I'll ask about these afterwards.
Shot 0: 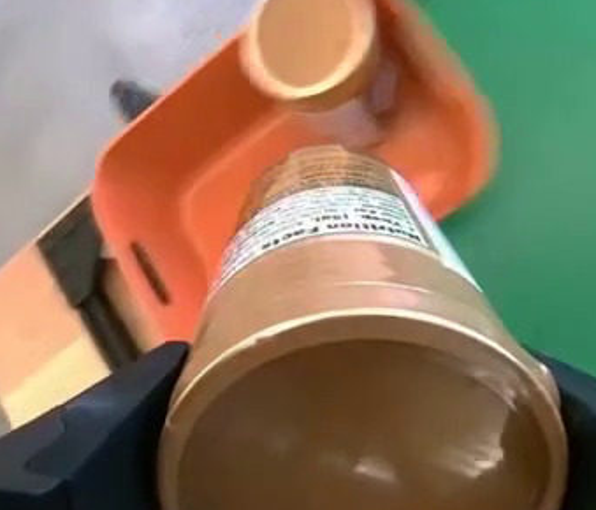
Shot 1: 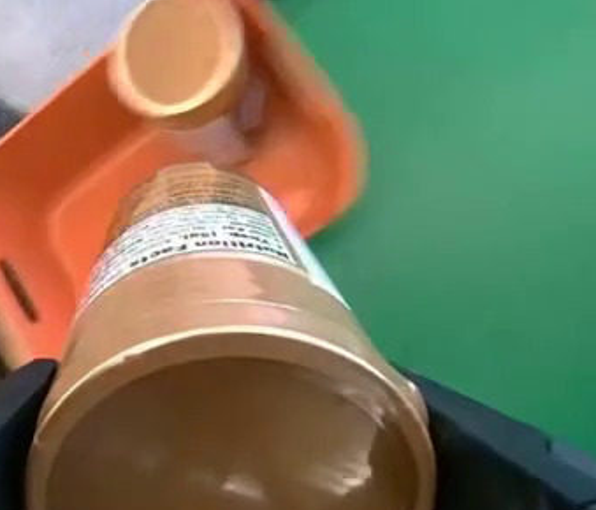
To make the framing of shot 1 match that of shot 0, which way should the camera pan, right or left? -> Left
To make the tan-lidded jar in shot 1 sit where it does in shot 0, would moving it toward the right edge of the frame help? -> Yes
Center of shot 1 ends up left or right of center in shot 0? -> Right
